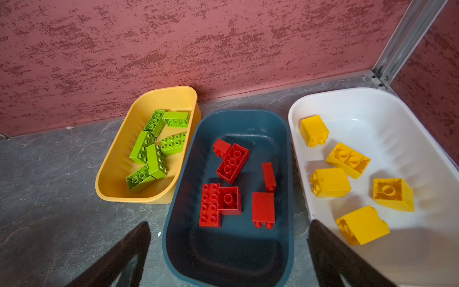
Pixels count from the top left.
With x growing to the right, is centre_x minus the white container near x=368, y=120's x greater than zero?
No.
For someone behind the camera facing the same way, is the white container near x=368, y=120 on their left-hand side?
No.
